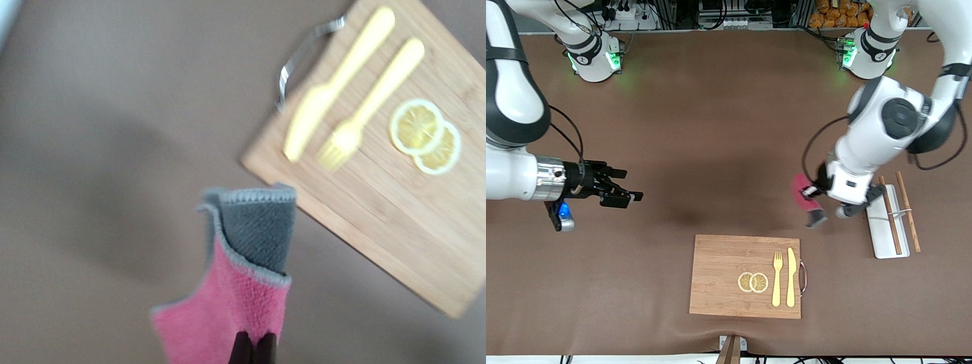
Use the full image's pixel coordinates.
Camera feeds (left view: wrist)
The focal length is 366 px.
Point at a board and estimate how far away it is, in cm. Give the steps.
Pixel: (444, 188)
Opposite edges: (347, 241), (479, 64)
Span in the image = sqrt((479 - 347)^2 + (241 - 64)^2) = 221 px
Real span ≈ 24.0 cm
Distance from the camera = focal length * real span / span in the image = 366 * 24.0 / 221 = 39.7 cm
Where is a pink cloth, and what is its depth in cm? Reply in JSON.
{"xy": [220, 315], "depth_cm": 17.7}
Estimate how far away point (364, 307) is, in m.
0.44
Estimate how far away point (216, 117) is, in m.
0.36
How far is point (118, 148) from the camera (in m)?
0.35
